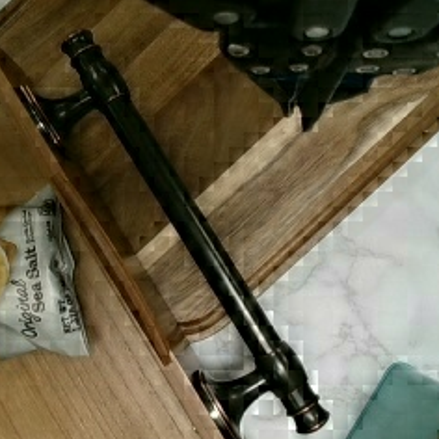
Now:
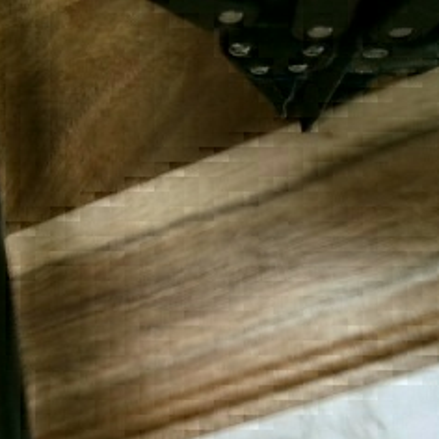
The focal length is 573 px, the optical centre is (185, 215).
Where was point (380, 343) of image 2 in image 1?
[336, 203]
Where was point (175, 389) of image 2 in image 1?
[265, 258]
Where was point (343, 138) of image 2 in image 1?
[289, 131]
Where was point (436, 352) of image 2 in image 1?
[357, 198]
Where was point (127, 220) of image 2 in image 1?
[215, 198]
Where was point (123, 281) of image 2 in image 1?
[225, 224]
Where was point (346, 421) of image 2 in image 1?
[336, 243]
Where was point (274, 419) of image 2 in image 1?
[308, 255]
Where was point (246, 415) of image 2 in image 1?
[298, 255]
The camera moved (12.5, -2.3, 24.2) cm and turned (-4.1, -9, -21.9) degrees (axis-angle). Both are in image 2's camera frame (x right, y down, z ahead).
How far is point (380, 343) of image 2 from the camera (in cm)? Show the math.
In image 1: (336, 203)
Lens distortion: small
Corrected for the turn = (336, 203) rotated by (4.1, 9, 21.9) degrees = (436, 239)
Parallax in y = 239 − 343 = -104 px
Pixels from centre = 239 − 215 = 24 px
Depth = (focal length × move down − pixels from centre × move ahead) ÷ parallax = (573 × (-2.3) − 24 × 24.2) ÷ (-104) = (-1317.9 − 580.8) ÷ (-104) = -1898.7 ÷ (-104) = 18.3 cm
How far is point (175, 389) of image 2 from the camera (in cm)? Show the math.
In image 1: (265, 258)
Lens distortion: small
Corrected for the turn = (265, 258) rotated by (4.1, 9, 21.9) degrees = (342, 263)
Parallax in x = 342 − 175 = 167 px
Pixels from centre = 342 − 185 = 157 px
Depth = (focal length × move right − pixels from centre × move ahead) ÷ parallax = (573 × 12.5 − 157 × 24.2) ÷ 167 = (7162.5 − 3799.4) ÷ 167 = 3363.1 ÷ 167 = 20.1 cm
